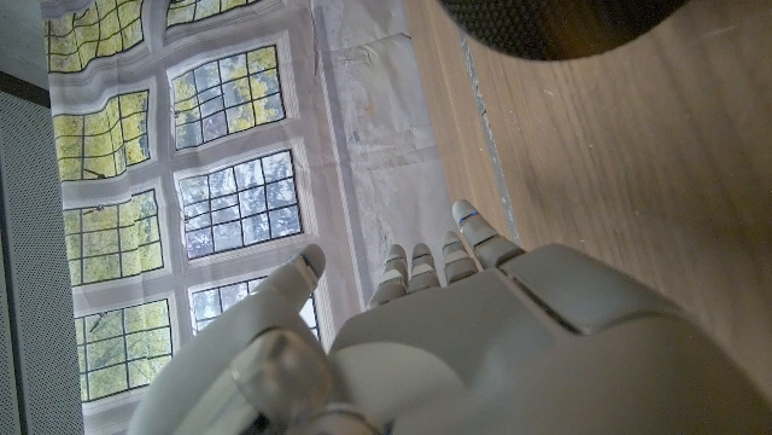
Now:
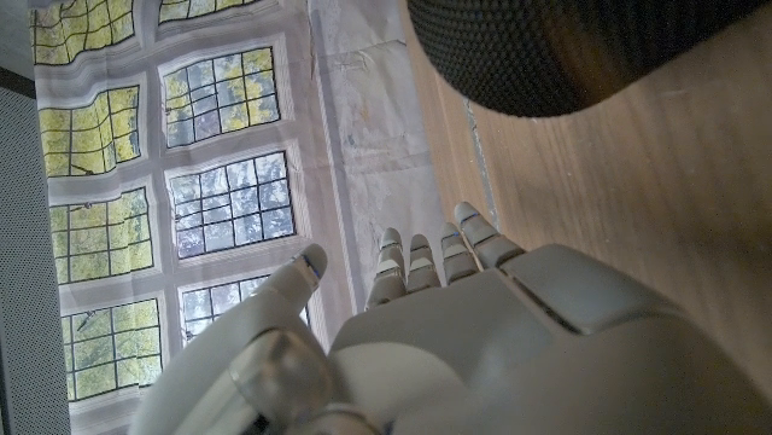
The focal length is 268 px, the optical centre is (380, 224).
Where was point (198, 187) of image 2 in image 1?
[206, 188]
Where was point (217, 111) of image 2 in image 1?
[224, 112]
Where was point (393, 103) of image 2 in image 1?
[399, 97]
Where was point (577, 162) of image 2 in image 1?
[600, 131]
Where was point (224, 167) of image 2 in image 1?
[232, 167]
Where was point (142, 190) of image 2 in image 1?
[152, 192]
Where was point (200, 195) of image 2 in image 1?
[209, 195]
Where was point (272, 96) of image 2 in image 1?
[276, 94]
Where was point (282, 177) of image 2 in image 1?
[289, 175]
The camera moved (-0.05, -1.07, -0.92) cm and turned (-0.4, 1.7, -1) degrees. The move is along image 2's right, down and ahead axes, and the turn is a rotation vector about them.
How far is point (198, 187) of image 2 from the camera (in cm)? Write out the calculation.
Same point in image 1: (206, 188)
Lens distortion: small
Corrected for the turn = (206, 188) rotated by (0.4, -1.7, 1) degrees = (195, 182)
Parallax in y = 182 - 187 = -5 px, too small to triangulate
Depth ≈ 60.2 cm
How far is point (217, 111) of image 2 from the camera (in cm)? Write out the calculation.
Same point in image 1: (224, 112)
Lens distortion: small, but non-square pixels can throw off triangulation
Depth ≈ 60.8 cm
